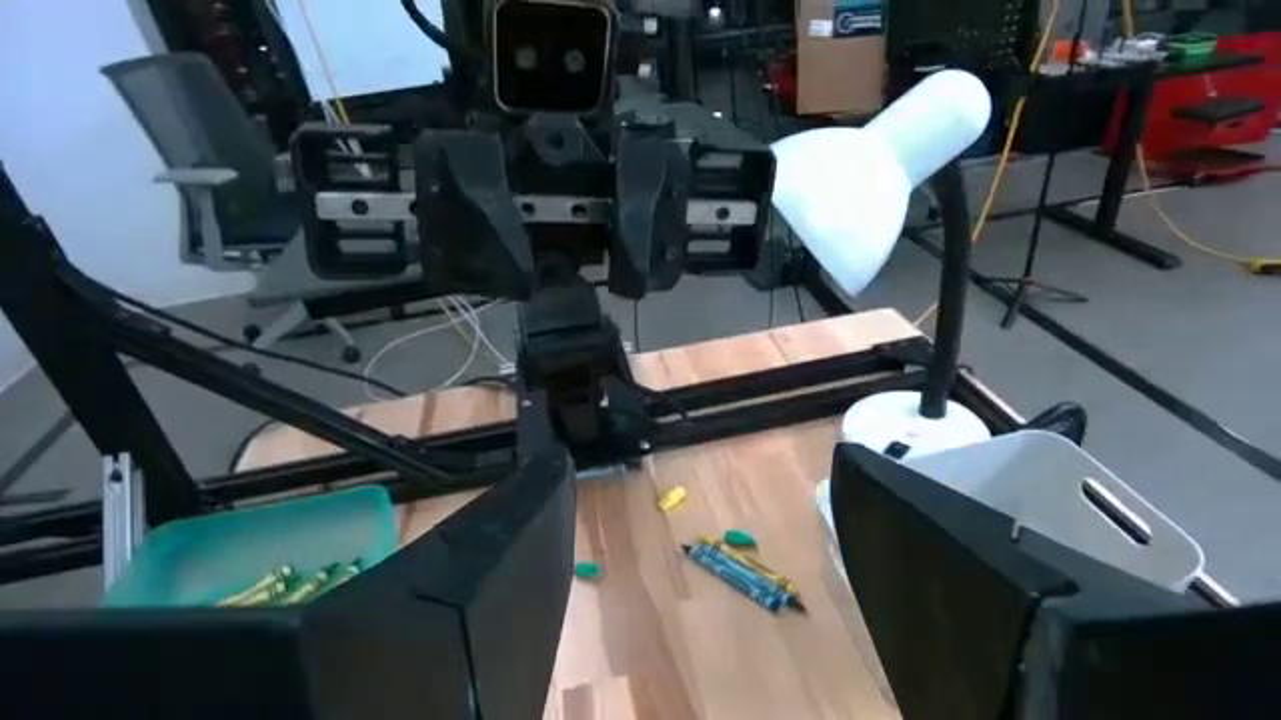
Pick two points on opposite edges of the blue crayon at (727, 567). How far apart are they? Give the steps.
Physical size ~ 8.7 cm
Edge pixels: (693, 546), (789, 607)
Apparent size = sqrt((789 - 693)**2 + (607 - 546)**2) = 114 px
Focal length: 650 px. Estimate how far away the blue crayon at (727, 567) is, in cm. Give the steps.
Depth = focal length * physical size / apparent size = 650 * 8.7 / 114 = 49.6 cm
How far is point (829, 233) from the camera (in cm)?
43.5
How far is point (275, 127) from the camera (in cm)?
304.0
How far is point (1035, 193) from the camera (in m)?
3.193
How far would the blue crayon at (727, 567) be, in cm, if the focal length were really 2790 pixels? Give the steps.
Depth = focal length * physical size / apparent size = 2790 * 8.7 / 114 = 212.9 cm
